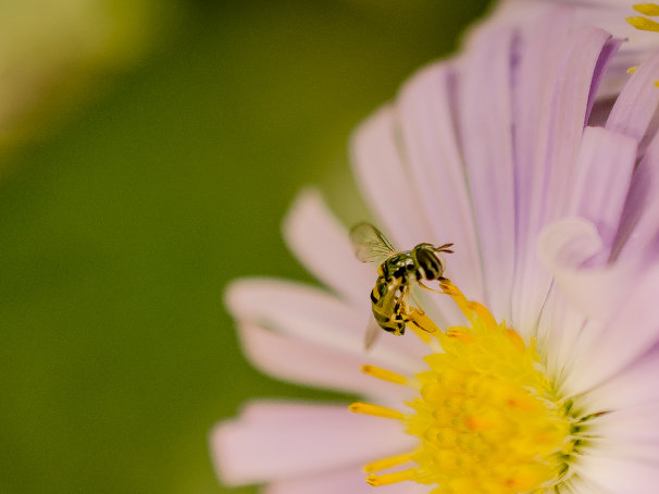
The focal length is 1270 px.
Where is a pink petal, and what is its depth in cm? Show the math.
Pixel: (489, 157)
Edges: (482, 28), (500, 316)
Apparent span = √((500 - 482)² + (316 - 28)²) = 289 px
Physical span ≈ 1.5 cm
Distance = focal length × physical span / apparent span = 1270 × 1.5 / 289 = 6.6 cm
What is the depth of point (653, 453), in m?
0.06
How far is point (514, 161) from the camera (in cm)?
6.5
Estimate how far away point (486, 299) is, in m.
0.07
